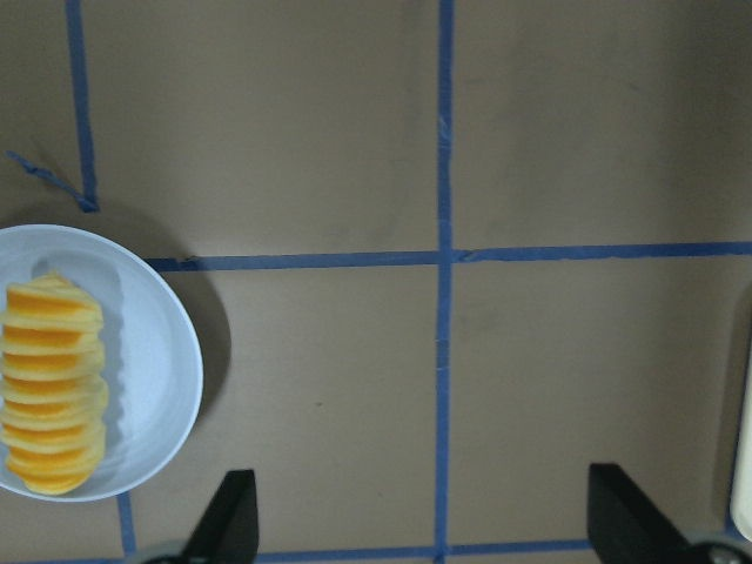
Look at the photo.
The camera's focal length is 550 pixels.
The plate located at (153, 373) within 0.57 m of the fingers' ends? yep
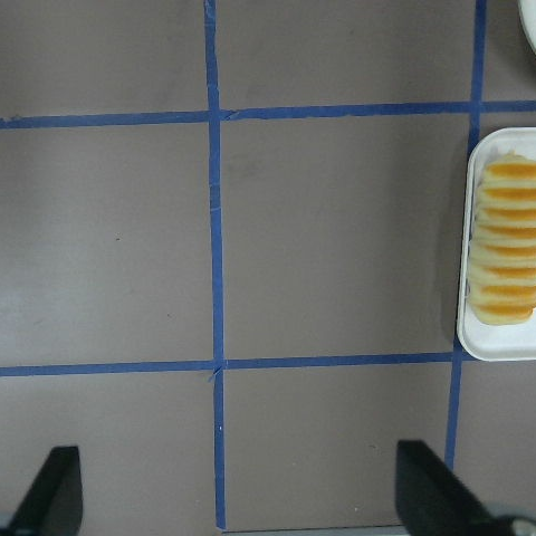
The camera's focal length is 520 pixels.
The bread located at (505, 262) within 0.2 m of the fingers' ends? nope
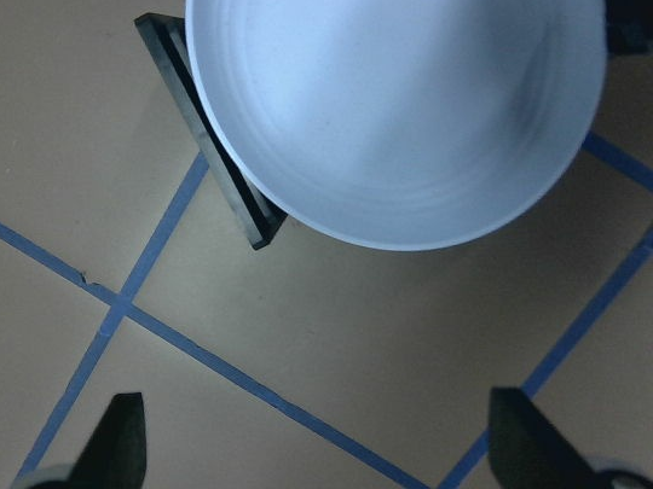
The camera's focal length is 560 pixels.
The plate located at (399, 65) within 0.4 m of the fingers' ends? yep
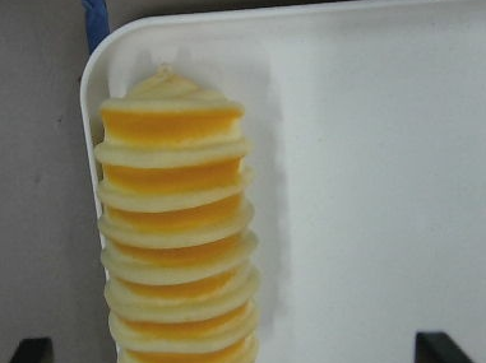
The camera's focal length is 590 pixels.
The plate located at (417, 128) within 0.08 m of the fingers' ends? nope
